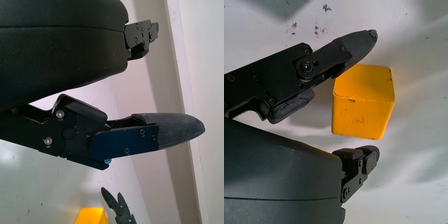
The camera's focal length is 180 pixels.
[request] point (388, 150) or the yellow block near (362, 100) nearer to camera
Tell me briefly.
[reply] The yellow block near (362, 100), I think.
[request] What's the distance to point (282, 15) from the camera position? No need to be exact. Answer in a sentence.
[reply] Its depth is about 6 inches.
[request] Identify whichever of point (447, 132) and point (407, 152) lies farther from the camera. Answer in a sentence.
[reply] Point (407, 152), it's more distant.
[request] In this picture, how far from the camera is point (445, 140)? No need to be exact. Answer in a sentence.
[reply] It's roughly 9 inches from the lens.
